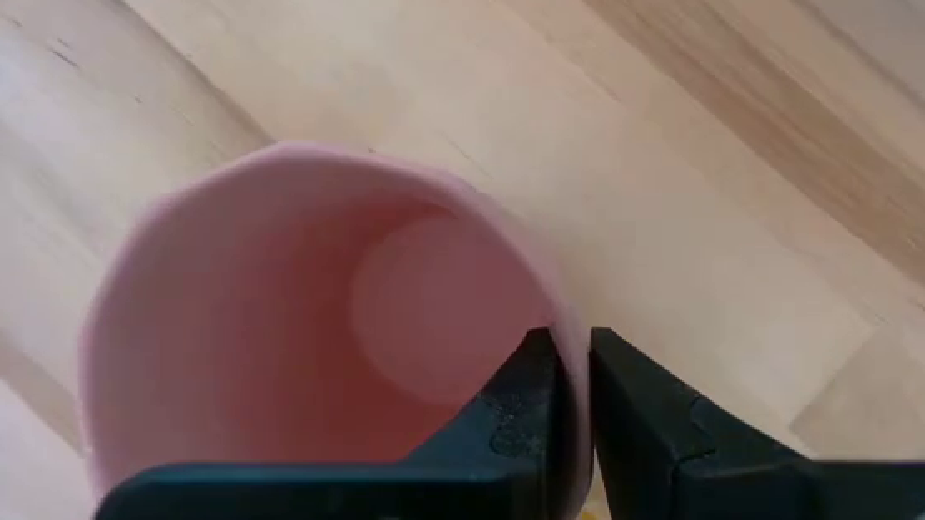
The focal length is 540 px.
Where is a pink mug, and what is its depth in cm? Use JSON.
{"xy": [326, 291], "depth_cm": 15.5}
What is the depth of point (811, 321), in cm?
18.7
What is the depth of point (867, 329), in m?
0.185
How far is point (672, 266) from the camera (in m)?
0.189
